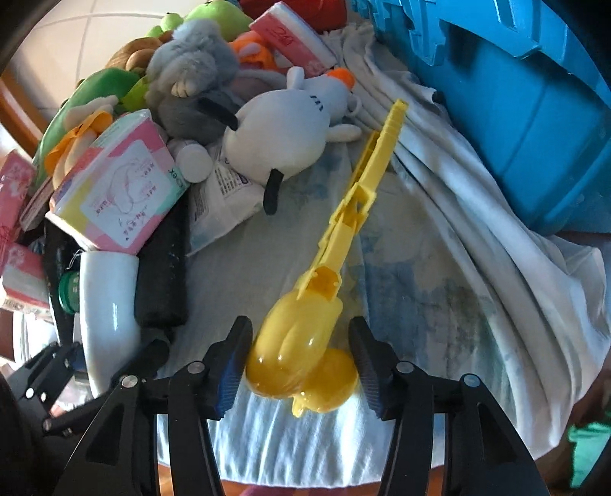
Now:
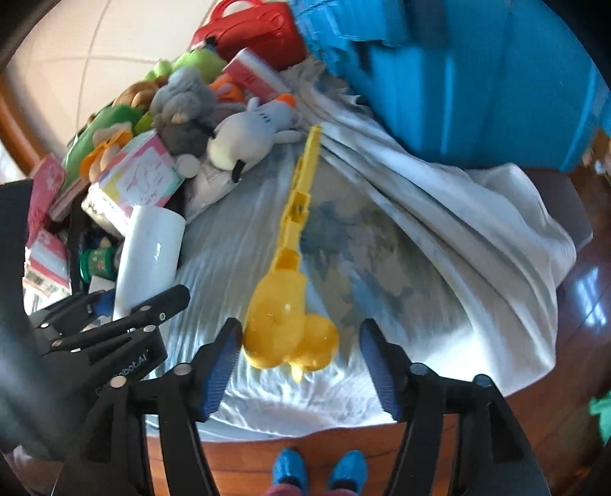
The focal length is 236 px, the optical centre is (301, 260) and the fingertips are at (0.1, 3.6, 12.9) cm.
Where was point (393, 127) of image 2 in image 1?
[496, 162]
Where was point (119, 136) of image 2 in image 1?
[94, 120]
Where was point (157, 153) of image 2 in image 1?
[147, 149]
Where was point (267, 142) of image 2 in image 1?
[318, 142]
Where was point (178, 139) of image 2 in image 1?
[181, 118]
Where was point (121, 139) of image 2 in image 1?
[97, 124]
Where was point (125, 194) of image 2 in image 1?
[94, 218]
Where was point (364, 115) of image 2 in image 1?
[445, 120]
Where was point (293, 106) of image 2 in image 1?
[351, 87]
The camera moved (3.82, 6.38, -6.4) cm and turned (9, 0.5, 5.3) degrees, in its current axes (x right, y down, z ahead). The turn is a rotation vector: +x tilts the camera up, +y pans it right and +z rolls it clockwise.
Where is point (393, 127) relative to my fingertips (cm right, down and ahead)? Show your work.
Same point in image 1: (496, 162)
Lens distortion: too large to triangulate
Estimated depth ≈ 18.5 cm
Right of the camera ≈ 8.7 cm
Down from the camera ≈ -12.6 cm
Offset = (right, down, depth) − fingertips = (8.7, -12.6, 18.5) − (0.1, 3.6, 12.9) = (8.6, -16.2, 5.6) cm
Between the fingers? no
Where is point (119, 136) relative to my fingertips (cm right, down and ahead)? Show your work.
Same point in image 1: (94, 120)
Lens distortion: too large to triangulate
Estimated depth ≈ 16.5 cm
Right of the camera ≈ -19.0 cm
Down from the camera ≈ -12.9 cm
Offset = (right, down, depth) − fingertips = (-19.0, -12.9, 16.5) − (0.1, 3.6, 12.9) = (-19.1, -16.5, 3.6) cm
Between the fingers? no
